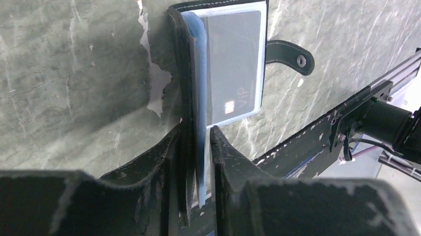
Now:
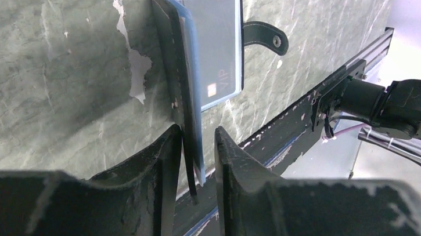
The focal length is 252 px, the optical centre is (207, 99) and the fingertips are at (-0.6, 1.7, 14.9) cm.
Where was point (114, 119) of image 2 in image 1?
[130, 131]
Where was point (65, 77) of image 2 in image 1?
[87, 89]
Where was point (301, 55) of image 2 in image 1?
[323, 74]
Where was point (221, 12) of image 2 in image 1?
[245, 30]
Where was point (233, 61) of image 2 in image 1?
[254, 80]
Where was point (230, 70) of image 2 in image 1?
[250, 89]
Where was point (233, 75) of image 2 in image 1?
[253, 93]
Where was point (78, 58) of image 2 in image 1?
[101, 71]
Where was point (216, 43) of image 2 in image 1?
[238, 61]
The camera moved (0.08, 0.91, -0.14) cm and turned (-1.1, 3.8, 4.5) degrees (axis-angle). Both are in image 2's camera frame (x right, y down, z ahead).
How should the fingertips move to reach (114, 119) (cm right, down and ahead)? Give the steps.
In image 1: (130, 131)
Lens distortion: small
Without the rotation = (130, 131) rotated by (1.1, -3.8, -4.5) degrees = (114, 133)
Parallax in y = 133 - 119 = 14 px
Pixels from centre = 133 - 99 = 34 px
Depth = (focal length * move down - pixels from centre * move ahead) / parallax = (252 * 0.91 - 34 * (-0.14)) / 14 = (229.32 - (-4.76)) / 14 = 234.08 / 14 = 16.7 cm
Right of the camera ≈ -6.3 cm
Down from the camera ≈ 1.4 cm
Offset = (right, down, depth) - fingertips = (-6.3, 1.4, 16.7) - (-0.6, 1.7, 14.9) = (-5.7, -0.3, 1.8) cm
Between the fingers? no
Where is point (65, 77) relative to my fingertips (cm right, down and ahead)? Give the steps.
In image 1: (87, 89)
Lens distortion: small
Without the rotation = (87, 89) rotated by (1.1, -3.8, -4.5) degrees = (65, 94)
Parallax in y = 94 - 77 = 17 px
Pixels from centre = 94 - 99 = -5 px
Depth = (focal length * move down - pixels from centre * move ahead) / parallax = (252 * 0.91 - (-5) * (-0.14)) / 17 = (229.32 - 0.7) / 17 = 228.62 / 17 = 13.4 cm
Right of the camera = (x - centre x) * depth / focal length = (65 - 207) * 13.4 / 252 = -7.6 cm
Down from the camera = (y - centre y) * depth / focal length = (77 - 99) * 13.4 / 252 = -1.2 cm
Offset = (right, down, depth) - fingertips = (-7.6, -1.2, 13.4) - (-0.6, 1.7, 14.9) = (-7.0, -2.9, -1.5) cm
Between the fingers? no
